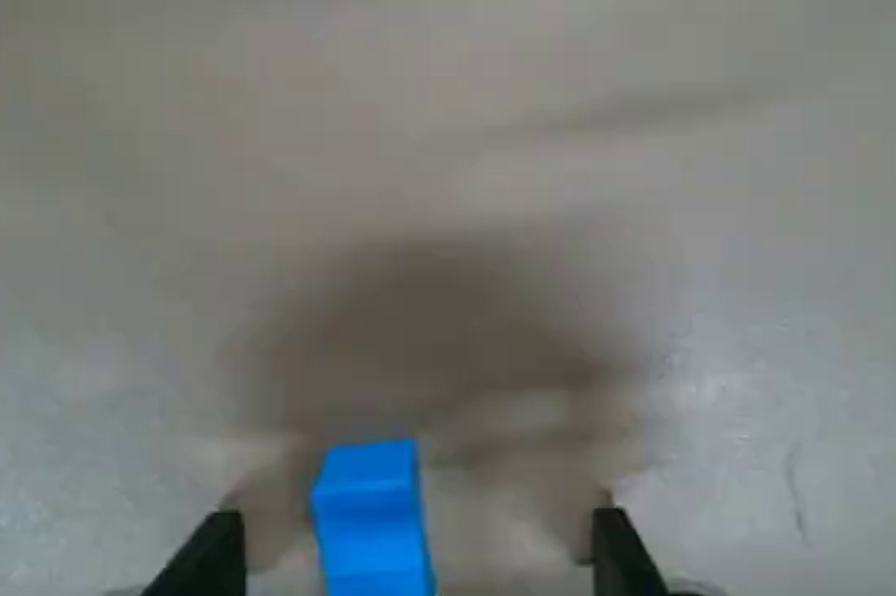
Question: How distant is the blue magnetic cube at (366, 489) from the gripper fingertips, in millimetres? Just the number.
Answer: 40

